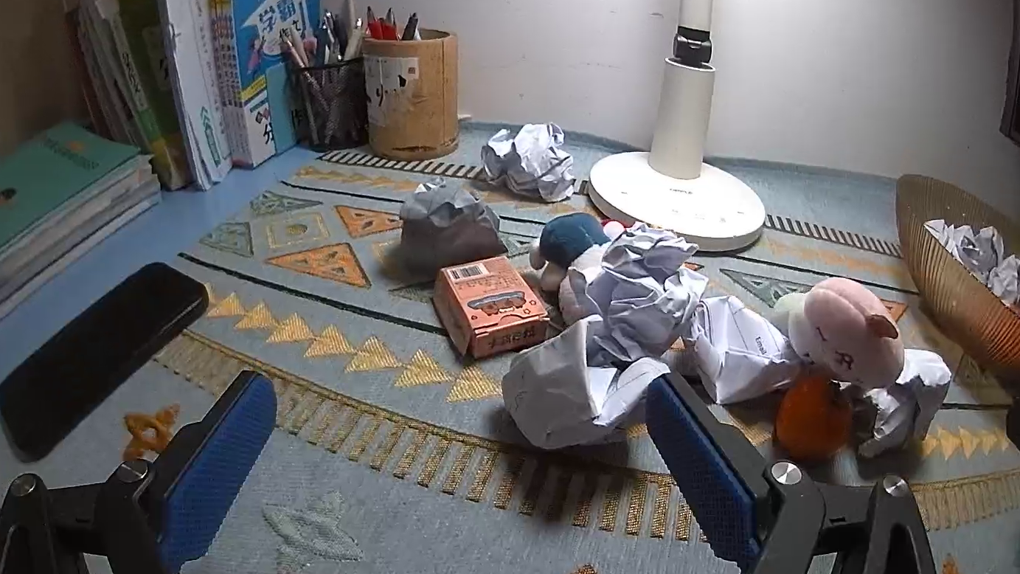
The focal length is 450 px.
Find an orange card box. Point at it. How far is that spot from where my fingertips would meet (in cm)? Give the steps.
Where the fingertips would meet: pixel (455, 363), depth ≈ 13.1 cm
Orange card box: pixel (488, 310), depth ≈ 22.1 cm
Ahead = object depth - fingertip depth = 22.1 - 13.1 = 9.0 cm
Right of the fingertips ≈ 1.6 cm
Down from the fingertips ≈ -0.3 cm
Total distance = √(ahead² + right² + down²) = √(9.0² + 1.6² + (-0.3)²) = 9.1 cm
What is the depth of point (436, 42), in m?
0.386
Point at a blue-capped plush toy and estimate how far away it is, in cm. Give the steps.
Location: (566, 237)
Opposite edges: (549, 220), (580, 255)
Apparent size = √((580 - 549)² + (255 - 220)²) = 47 px
Physical size ≈ 2.5 cm
Distance from the camera = focal length · physical size / apparent size = 450 · 2.5 / 47 = 23.9 cm
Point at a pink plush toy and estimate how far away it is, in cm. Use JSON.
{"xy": [840, 327], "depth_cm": 11.9}
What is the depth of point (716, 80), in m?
0.372
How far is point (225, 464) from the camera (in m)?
0.080
